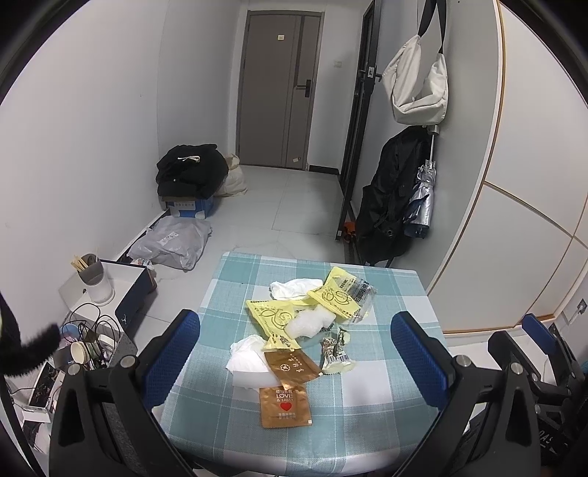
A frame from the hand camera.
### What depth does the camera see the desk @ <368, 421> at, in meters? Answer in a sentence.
The estimated depth of the desk @ <368, 421> from the camera is 0.215 metres.

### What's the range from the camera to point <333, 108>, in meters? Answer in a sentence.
The camera is separated from point <333, 108> by 2.028 metres.

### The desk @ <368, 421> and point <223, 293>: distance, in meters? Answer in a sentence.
The Euclidean distance from the desk @ <368, 421> to point <223, 293> measures 0.299 metres.

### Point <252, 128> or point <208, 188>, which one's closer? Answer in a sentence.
Point <208, 188> and point <252, 128> differ in depth, and the closer of them is point <208, 188>.

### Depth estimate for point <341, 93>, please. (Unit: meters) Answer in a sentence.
The camera depth at point <341, 93> is 1.919 metres.

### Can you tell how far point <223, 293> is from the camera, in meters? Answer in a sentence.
Point <223, 293> sits 0.367 metres from the camera.

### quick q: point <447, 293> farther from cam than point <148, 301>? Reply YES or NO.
NO

